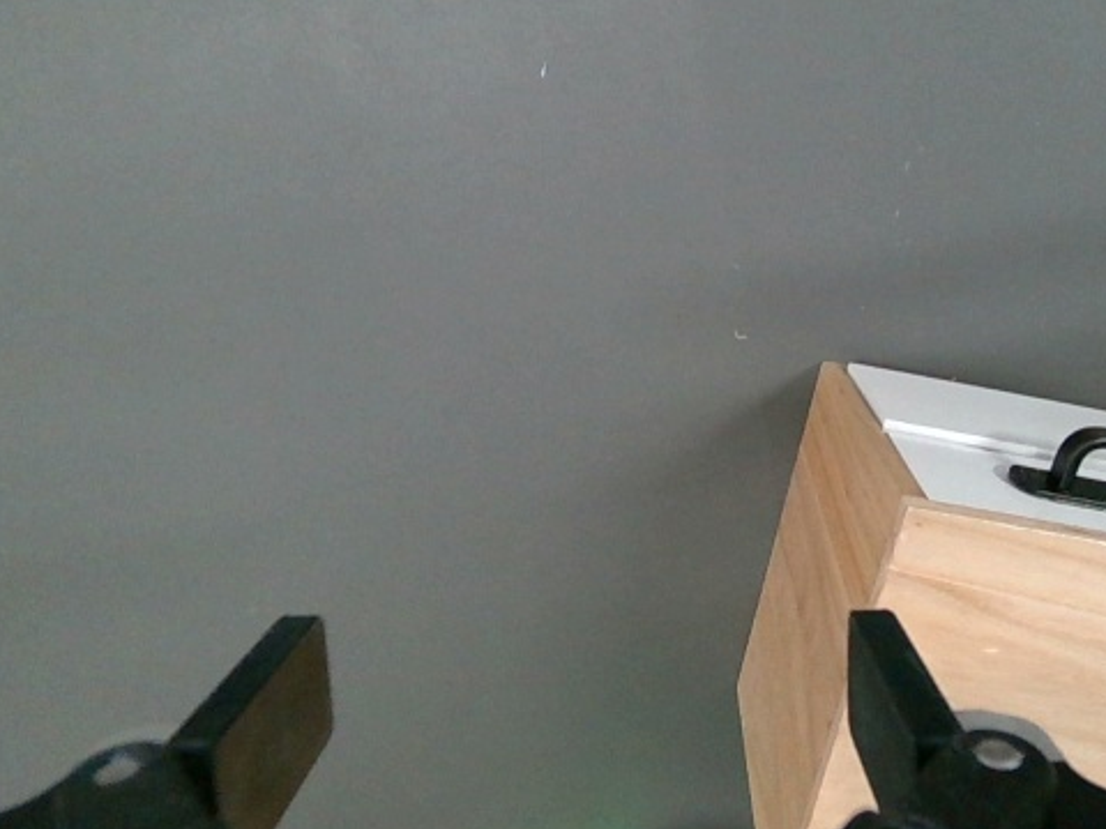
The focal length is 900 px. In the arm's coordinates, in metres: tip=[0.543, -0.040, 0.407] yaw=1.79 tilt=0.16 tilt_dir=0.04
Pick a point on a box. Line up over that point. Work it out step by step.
Box: at (1056, 694)
Going straight down, the gripper lands at: (648, 274)
Offset right in the image ~ 0.187 m
Offset up in the image ~ -0.162 m
Image right, in the arm's axes = (cos(yaw), sin(yaw)) = (cos(1.79), sin(1.79)) = (-0.217, 0.976)
Image up, in the arm's axes = (-sin(yaw), cos(yaw)) = (-0.976, -0.217)
Move = offset right * image right + offset up * image up = 0.187 * (-0.217, 0.976) + (-0.162) * (-0.976, -0.217) = (0.118, 0.218) m
Target = tip + move = (0.543, -0.040) + (0.118, 0.218) = (0.661, 0.178) m
Length of the move = sqrt(0.118**2 + 0.218**2) = 0.248 m
Lined up already (within 0.02 m)? 0.248 >= 0.02, so no
